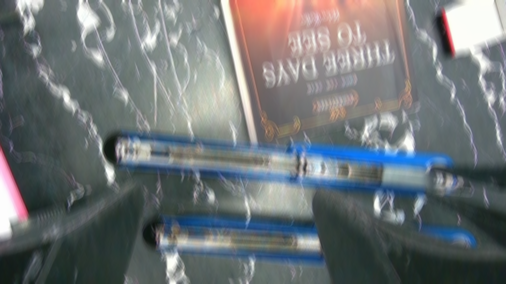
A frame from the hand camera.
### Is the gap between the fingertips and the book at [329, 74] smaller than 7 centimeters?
no

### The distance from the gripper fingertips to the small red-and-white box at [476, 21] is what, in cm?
25.9

